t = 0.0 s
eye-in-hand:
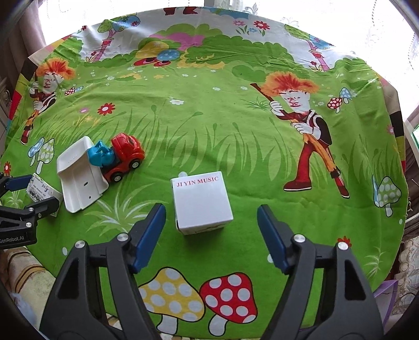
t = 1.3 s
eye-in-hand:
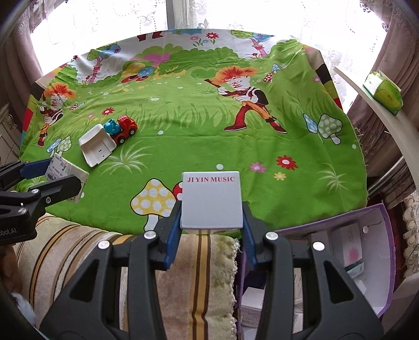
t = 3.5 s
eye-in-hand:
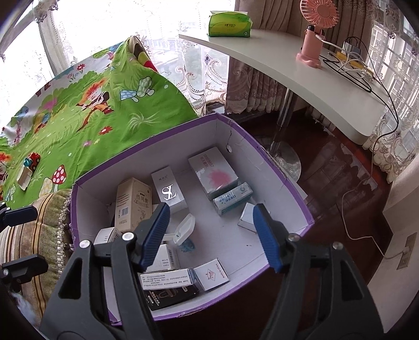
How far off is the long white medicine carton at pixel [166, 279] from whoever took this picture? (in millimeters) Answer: 168 mm
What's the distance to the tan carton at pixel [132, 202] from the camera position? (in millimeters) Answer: 239 mm
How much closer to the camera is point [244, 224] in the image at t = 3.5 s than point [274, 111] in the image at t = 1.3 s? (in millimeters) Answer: 62 mm
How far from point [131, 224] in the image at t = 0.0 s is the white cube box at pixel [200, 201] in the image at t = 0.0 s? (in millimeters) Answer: 81 mm
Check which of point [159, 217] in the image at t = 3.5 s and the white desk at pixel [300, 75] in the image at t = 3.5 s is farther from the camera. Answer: the white desk at pixel [300, 75] in the image at t = 3.5 s
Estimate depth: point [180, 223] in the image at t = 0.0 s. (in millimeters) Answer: 105 mm
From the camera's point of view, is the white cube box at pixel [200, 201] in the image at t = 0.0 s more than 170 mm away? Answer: nope
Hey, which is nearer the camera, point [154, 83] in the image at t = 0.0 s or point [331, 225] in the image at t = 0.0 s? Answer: point [331, 225] in the image at t = 0.0 s
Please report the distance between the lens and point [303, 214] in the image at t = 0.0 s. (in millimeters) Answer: 152 mm
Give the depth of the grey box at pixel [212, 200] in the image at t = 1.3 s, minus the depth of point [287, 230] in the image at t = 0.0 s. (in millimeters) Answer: 25 mm
